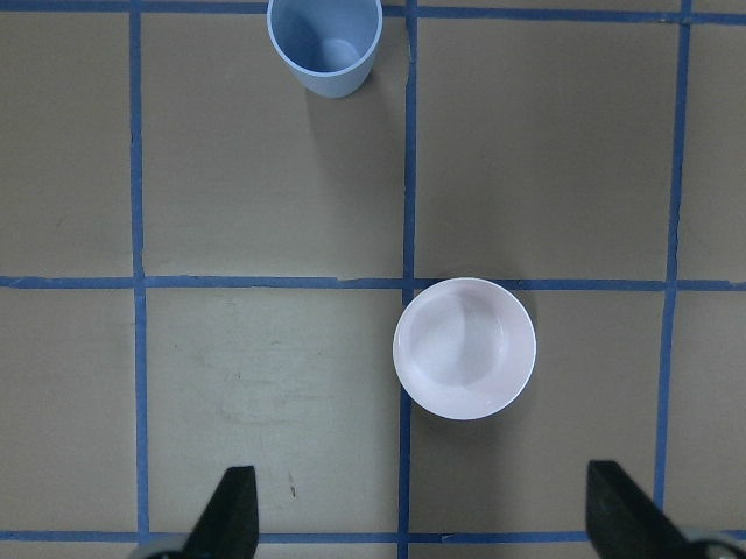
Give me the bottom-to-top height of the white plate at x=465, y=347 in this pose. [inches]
1.6
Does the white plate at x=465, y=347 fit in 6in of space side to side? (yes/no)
Yes
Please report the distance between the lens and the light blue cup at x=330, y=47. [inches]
18.4
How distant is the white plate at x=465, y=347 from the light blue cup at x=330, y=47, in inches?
11.5
